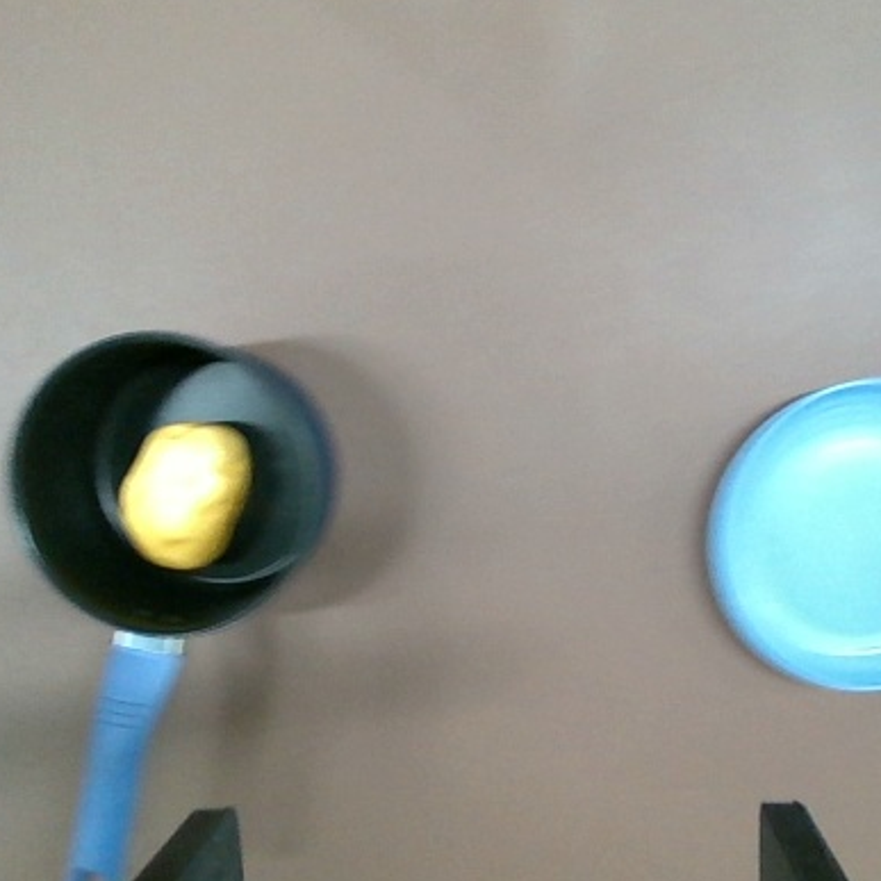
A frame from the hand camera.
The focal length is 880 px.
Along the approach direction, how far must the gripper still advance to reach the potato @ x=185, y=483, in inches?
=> Approximately 14.0 inches.
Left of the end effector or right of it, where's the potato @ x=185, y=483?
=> Left.
